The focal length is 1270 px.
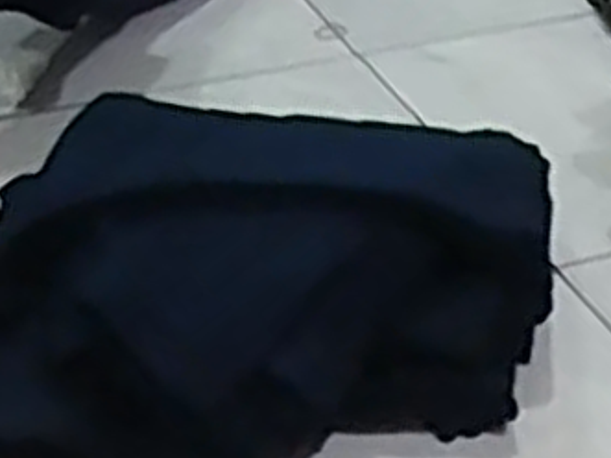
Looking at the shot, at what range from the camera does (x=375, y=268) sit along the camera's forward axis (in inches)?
30.31

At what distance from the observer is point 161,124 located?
1.006 metres

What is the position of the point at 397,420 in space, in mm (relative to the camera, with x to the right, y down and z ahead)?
(60, 126, 851)

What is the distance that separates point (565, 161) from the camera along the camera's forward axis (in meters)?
1.115

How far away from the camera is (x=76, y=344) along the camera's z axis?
752 mm

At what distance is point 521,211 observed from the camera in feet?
3.160

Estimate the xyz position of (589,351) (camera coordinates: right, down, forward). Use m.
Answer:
(0.195, 0.085, 0.897)

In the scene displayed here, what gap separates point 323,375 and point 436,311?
0.087m

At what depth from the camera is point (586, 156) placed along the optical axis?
1127 millimetres

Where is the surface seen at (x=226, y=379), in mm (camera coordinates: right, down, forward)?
(-46, 87, 733)

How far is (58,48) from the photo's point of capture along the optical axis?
53.41 inches

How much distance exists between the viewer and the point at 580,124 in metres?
1.171

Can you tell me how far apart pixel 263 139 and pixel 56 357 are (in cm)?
31.0

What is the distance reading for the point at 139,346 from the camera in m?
0.730
